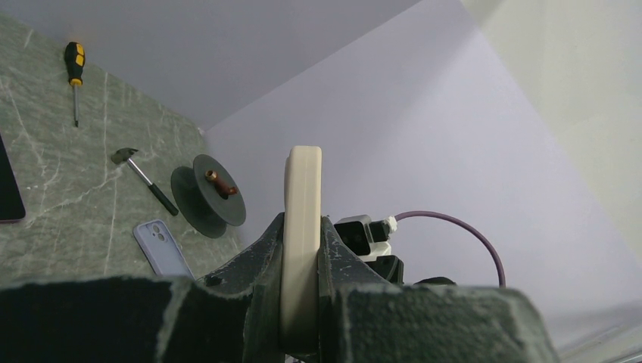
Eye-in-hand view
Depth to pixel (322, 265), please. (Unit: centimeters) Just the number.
8.9
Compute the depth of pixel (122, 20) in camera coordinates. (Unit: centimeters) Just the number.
63.7
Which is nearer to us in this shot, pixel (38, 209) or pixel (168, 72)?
pixel (38, 209)
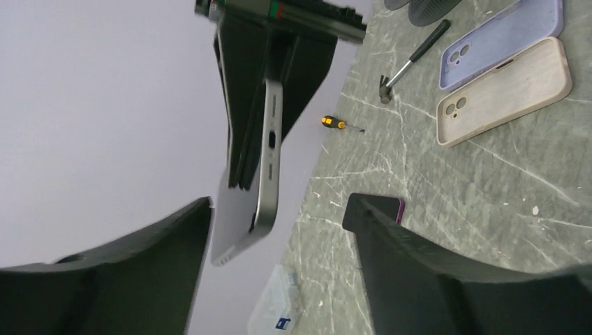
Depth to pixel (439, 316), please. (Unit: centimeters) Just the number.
6.3
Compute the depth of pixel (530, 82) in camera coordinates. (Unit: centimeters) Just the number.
32.0
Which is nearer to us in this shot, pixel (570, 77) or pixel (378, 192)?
pixel (570, 77)
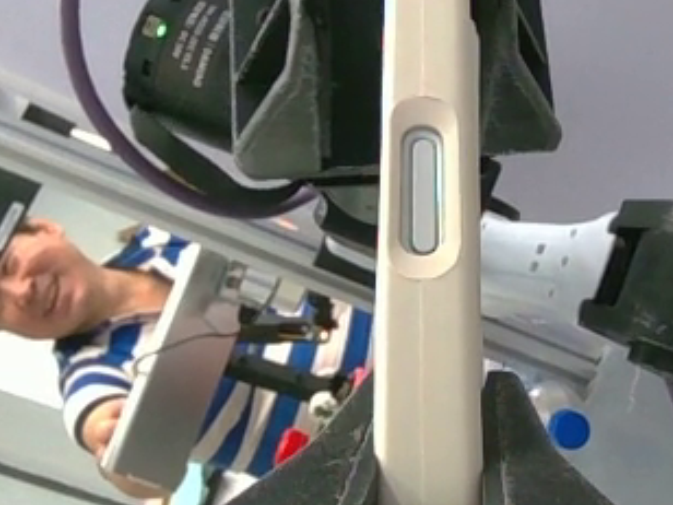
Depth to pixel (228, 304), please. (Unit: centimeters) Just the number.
105.0
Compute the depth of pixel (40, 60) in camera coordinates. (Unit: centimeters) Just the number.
81.4
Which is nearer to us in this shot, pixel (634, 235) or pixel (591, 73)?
pixel (634, 235)
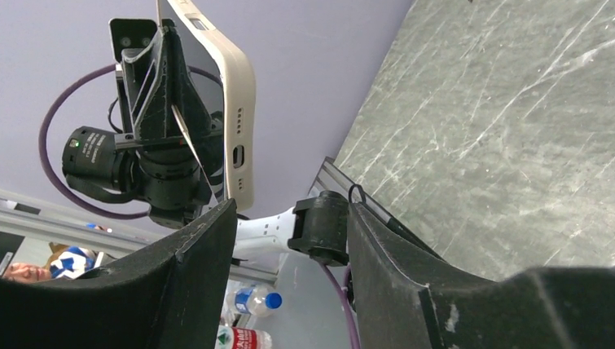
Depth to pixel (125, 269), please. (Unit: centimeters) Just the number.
7.6
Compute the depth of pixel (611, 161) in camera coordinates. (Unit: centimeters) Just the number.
30.9
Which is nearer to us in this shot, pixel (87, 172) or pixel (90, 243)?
pixel (87, 172)
